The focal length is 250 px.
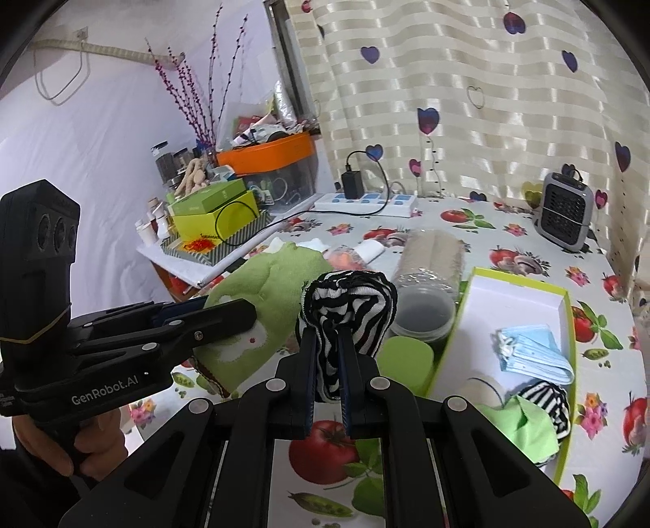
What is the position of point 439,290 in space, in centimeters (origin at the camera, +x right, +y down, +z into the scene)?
(12.0, 1.9, 23.8)

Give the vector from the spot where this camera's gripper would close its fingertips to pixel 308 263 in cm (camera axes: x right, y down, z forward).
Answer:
(-1.0, -4.2, 2.6)

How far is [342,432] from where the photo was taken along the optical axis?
199mm

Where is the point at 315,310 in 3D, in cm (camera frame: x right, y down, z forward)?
(-0.4, 1.9, 12.3)

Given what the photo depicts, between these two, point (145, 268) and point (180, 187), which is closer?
point (180, 187)

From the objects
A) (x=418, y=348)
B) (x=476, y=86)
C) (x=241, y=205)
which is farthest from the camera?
(x=241, y=205)

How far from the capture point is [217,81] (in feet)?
2.15

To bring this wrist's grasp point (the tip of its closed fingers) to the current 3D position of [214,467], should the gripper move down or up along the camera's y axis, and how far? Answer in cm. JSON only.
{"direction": "down", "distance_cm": 2.2}

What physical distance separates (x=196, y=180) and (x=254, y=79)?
1.398 ft

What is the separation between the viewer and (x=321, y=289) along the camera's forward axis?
12.8cm

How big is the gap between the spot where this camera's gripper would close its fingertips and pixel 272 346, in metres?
0.04

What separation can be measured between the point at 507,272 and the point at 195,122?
1033 millimetres

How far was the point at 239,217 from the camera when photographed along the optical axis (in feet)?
2.01

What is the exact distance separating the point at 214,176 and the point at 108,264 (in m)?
0.64

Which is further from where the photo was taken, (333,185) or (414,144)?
(333,185)

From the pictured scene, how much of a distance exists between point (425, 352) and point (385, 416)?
13.8 centimetres

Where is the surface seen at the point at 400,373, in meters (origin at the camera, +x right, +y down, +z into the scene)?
(0.060, 0.079, 0.178)

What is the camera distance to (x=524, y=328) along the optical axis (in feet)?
0.65

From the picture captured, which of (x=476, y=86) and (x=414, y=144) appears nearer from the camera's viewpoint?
(x=476, y=86)

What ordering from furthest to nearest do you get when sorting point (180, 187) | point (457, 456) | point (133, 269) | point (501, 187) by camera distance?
point (133, 269) → point (180, 187) → point (501, 187) → point (457, 456)

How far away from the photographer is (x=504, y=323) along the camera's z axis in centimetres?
24.0

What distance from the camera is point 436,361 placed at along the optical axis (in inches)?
8.19

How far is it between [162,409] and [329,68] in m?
0.79

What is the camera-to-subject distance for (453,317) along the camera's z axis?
0.21 meters

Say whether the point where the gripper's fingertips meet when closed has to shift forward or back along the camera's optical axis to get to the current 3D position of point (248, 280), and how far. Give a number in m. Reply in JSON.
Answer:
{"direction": "forward", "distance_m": 0.023}

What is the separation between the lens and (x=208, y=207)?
1.819 ft

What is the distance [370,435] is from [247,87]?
0.98 metres
